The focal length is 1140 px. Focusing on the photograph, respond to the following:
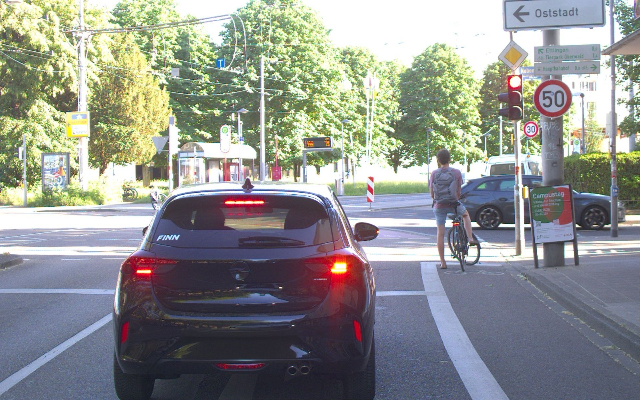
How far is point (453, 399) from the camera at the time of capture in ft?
25.3

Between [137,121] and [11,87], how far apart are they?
6.97 meters

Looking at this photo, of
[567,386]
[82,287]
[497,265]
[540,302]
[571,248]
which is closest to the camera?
[567,386]

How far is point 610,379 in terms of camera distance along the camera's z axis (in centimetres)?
843

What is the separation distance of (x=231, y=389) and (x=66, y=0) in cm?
5559

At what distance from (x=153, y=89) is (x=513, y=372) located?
5677 cm

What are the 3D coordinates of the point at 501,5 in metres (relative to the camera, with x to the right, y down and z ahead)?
(2.80, -2.88, 17.42)

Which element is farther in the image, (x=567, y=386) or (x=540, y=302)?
(x=540, y=302)

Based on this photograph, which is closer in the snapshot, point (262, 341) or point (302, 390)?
point (262, 341)

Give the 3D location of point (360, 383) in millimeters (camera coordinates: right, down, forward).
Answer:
(267, 1175, 7205)

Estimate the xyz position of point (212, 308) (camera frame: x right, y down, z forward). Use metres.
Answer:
(-0.63, 0.67, 6.86)

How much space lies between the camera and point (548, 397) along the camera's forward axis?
25.9 feet

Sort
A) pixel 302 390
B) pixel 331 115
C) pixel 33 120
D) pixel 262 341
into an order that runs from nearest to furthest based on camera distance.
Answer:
pixel 262 341 → pixel 302 390 → pixel 33 120 → pixel 331 115

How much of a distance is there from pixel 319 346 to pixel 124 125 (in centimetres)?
5694

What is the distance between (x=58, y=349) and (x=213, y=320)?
3.31 meters

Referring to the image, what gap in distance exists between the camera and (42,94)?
198 feet

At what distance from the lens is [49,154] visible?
5911 cm

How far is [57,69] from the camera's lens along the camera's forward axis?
2283 inches

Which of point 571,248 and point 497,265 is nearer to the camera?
point 497,265

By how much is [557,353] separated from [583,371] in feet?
2.98

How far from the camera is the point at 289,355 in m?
6.76

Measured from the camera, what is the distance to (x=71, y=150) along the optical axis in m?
61.1

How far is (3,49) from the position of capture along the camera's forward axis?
5876 centimetres
